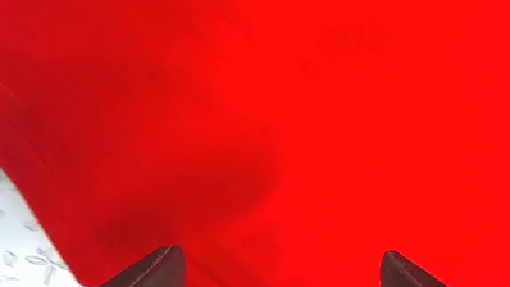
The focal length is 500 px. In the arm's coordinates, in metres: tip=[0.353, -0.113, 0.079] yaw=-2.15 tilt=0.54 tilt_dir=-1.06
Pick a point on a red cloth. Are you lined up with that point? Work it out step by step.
Red cloth: at (287, 83)
Where the gripper would land: (238, 183)
Error right in the image ~ 0.021 m
Error up in the image ~ 0.040 m
Image right, in the arm's axes = (cos(yaw), sin(yaw)) = (cos(-2.15), sin(-2.15)) = (-0.547, -0.837)
Image up, in the arm's axes = (-sin(yaw), cos(yaw)) = (0.837, -0.547)
Move = error right * image right + error up * image up = 0.021 * (-0.547, -0.837) + 0.040 * (0.837, -0.547) = (0.022, -0.039) m
Target = tip + move = (0.353, -0.113) + (0.022, -0.039) = (0.375, -0.152) m
Distance to move = sqrt(0.022**2 + (-0.039)**2) = 0.045 m
Lined up (within 0.02 m)? 0.045 >= 0.02, so no
